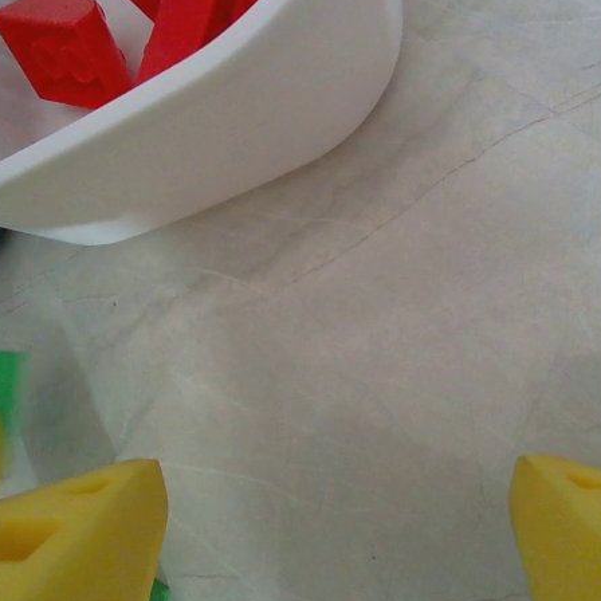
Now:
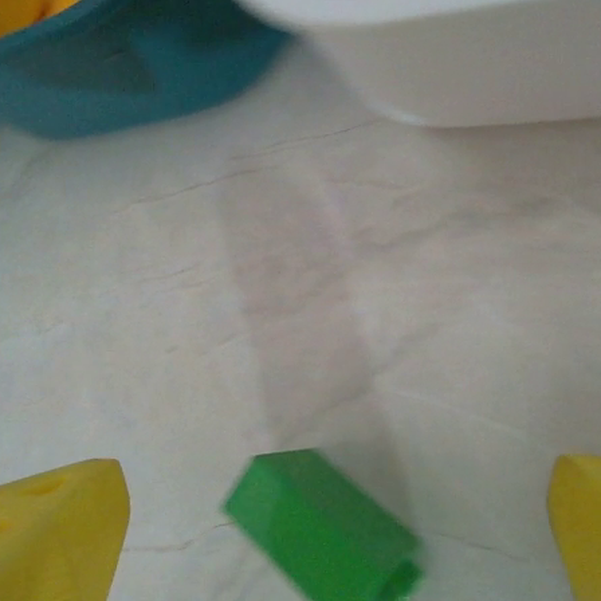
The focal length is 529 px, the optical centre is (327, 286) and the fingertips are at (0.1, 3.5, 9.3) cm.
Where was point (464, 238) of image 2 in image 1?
[158, 323]
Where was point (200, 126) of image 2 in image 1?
out of view
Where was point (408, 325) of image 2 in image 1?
[133, 406]
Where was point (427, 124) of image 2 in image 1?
[116, 240]
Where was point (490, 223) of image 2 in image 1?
[173, 305]
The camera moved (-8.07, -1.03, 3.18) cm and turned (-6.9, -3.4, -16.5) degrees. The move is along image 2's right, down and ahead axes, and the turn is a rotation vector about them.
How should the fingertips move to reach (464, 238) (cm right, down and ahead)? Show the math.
Same point in image 1: (158, 323)
Lens distortion: small
With the camera's turn undone = (158, 323) rotated by (6.9, 3.4, 16.5) degrees = (197, 216)
Shift in x = 197 - 464 = -267 px
Pixels from centre = 197 - 327 = -130 px
Depth = (focal length * move right - pixels from centre * move ahead) / shift = (529 * (-8.07) - (-130) * 3.18) / (-267) = (-4269.03 - (-413.4)) / (-267) = -3855.63 / (-267) = 14.4 cm
Right of the camera = (x - centre x) * depth / focal length = (464 - 327) * 14.4 / 529 = 3.7 cm
Down from the camera = (y - centre y) * depth / focal length = (238 - 286) * 14.4 / 529 = -1.3 cm
Offset = (right, down, depth) - fingertips = (3.7, -1.3, 14.4) - (0.1, 3.5, 9.3) = (3.6, -4.8, 5.1) cm
Would closing now pinch that exact spot? no
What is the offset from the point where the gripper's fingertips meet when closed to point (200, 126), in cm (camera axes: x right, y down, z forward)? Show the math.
Same point in image 1: out of view, so can't triangulate
Estimated depth ≈ 19.4 cm
Right of the camera = (x - centre x) * depth / focal length = (200 - 327) * 19.4 / 529 = -4.7 cm
Down from the camera = (y - centre y) * depth / focal length = (126 - 286) * 19.4 / 529 = -5.9 cm
Offset = (right, down, depth) - fingertips = (-4.7, -5.9, 19.4) - (0.1, 3.5, 9.3) = (-4.8, -9.4, 10.1) cm
Would closing now pinch that exact spot? no
